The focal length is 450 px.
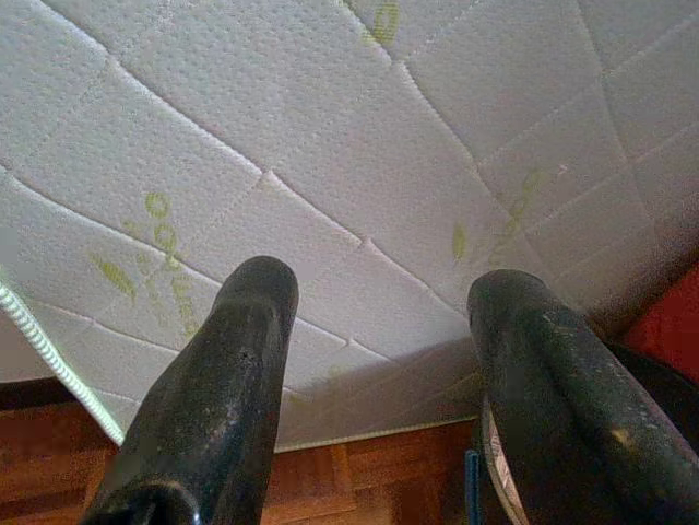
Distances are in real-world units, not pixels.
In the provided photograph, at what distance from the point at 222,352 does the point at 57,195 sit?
0.285 metres

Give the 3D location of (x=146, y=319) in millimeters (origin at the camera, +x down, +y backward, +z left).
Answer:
(50, -392, 181)

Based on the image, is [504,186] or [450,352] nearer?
[504,186]

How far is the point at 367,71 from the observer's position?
0.856 ft

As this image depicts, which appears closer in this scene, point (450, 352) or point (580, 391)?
point (580, 391)

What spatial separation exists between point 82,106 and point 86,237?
0.105m

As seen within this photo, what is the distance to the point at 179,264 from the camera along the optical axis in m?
0.349

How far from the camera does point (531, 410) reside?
0.232 ft

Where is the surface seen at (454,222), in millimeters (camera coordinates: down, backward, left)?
(-35, -374, -89)

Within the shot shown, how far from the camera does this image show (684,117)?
1.105ft

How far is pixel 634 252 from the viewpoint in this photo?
18.33 inches

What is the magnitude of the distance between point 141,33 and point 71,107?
2.44 inches

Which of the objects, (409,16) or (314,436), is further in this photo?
(314,436)

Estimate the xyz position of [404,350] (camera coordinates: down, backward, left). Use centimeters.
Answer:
(10.2, -51.9, -6.4)

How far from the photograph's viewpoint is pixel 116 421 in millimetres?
521

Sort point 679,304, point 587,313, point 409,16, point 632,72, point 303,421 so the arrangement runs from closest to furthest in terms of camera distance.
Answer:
1. point 409,16
2. point 632,72
3. point 679,304
4. point 587,313
5. point 303,421

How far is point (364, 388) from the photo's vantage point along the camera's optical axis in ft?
1.887

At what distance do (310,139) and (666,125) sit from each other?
0.279 metres

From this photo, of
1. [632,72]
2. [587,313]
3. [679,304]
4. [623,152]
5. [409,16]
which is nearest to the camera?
[409,16]

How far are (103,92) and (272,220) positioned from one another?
13.4cm

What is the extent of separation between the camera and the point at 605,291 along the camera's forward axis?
1.698 ft

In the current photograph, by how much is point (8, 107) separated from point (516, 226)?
37.3cm

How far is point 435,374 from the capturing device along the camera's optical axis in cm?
58.1
